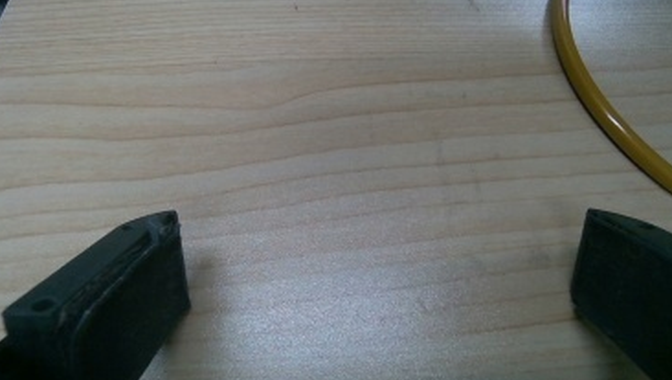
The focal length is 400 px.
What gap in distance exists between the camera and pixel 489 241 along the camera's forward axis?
11.5cm

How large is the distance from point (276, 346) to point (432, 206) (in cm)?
6.0

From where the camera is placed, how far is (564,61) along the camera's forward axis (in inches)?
5.76

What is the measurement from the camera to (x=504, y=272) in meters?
0.110

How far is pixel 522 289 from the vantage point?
108 millimetres

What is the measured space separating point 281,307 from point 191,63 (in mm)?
99

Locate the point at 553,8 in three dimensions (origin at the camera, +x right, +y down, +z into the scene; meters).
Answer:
(0.087, -0.073, 0.160)

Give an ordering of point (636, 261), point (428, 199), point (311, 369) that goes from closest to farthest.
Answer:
1. point (636, 261)
2. point (311, 369)
3. point (428, 199)

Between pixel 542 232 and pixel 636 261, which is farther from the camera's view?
pixel 542 232

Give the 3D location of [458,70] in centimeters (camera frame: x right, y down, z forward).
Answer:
(4.5, -4.4, 14.8)

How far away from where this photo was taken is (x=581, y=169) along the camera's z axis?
4.98 inches

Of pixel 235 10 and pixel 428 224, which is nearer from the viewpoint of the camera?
pixel 428 224

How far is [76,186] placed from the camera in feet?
0.408

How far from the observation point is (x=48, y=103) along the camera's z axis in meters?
0.141

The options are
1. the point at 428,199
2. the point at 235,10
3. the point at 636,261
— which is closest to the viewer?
the point at 636,261

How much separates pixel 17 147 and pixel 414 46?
0.143m

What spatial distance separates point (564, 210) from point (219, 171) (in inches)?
4.20

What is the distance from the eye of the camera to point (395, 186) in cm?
12.4

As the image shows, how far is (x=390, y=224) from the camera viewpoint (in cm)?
11.8

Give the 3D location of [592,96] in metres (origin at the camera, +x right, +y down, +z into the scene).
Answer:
(0.087, -0.032, 0.136)

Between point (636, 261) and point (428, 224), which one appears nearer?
point (636, 261)

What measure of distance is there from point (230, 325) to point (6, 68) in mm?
133

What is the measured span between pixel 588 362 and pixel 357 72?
0.375 ft
